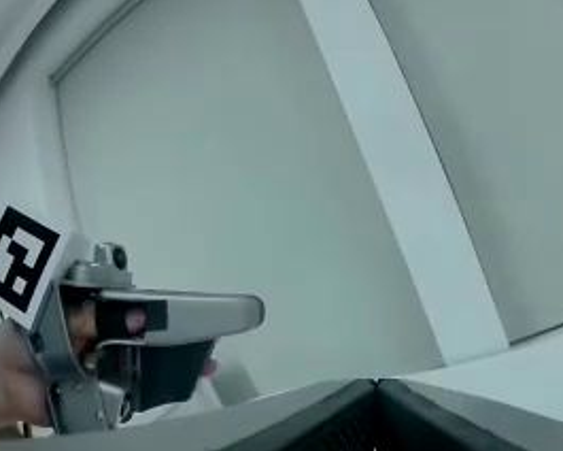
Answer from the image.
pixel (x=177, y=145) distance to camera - 4.8 feet
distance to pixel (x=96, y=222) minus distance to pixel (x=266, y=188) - 1.6 feet
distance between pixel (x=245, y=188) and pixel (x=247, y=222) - 0.4 feet
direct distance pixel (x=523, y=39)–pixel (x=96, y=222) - 7.1 feet
